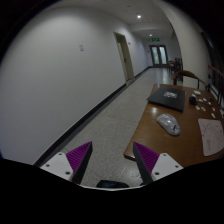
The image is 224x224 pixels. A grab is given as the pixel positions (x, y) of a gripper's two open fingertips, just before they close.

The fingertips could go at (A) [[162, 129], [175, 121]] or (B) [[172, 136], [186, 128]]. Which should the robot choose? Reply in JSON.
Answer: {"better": "A", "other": "slips"}

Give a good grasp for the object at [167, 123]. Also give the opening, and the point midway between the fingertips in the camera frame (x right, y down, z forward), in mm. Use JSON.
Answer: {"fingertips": [[163, 131], [178, 124]], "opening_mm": 86, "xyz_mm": [234, 62, 280]}

